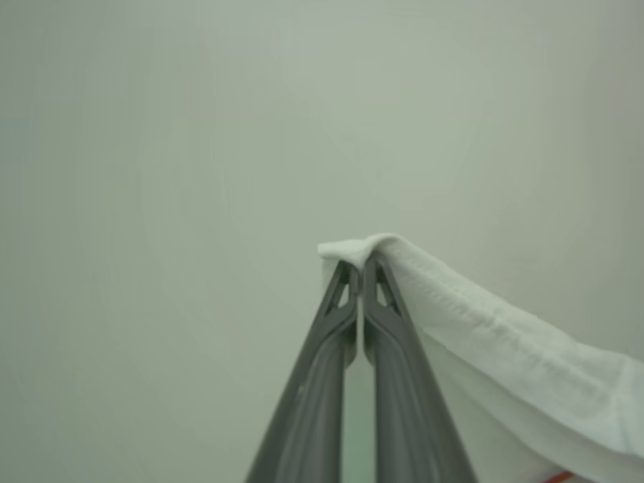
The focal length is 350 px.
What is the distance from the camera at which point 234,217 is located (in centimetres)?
46.8

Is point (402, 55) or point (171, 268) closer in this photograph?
point (171, 268)

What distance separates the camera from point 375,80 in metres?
0.510

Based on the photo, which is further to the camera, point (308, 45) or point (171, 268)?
point (308, 45)

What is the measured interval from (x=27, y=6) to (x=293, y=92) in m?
0.383

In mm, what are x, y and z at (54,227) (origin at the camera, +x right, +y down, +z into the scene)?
(-327, -17, 446)

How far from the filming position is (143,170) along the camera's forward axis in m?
0.467

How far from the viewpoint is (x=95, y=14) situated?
0.486 meters

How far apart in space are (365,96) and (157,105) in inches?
11.30

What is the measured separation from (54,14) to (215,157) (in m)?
0.304

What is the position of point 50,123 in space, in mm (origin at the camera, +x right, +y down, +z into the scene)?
(-351, -153, 463)

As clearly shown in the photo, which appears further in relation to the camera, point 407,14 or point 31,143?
point 407,14

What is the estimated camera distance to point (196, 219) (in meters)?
0.464

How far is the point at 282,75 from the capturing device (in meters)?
0.501

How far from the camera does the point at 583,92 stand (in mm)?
535

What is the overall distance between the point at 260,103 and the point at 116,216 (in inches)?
9.34

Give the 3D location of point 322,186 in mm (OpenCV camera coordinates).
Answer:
(0, -77, 485)

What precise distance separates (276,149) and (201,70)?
156 mm

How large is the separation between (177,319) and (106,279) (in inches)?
3.76

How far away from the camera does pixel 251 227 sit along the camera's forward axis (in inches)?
18.53

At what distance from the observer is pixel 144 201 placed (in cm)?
46.1
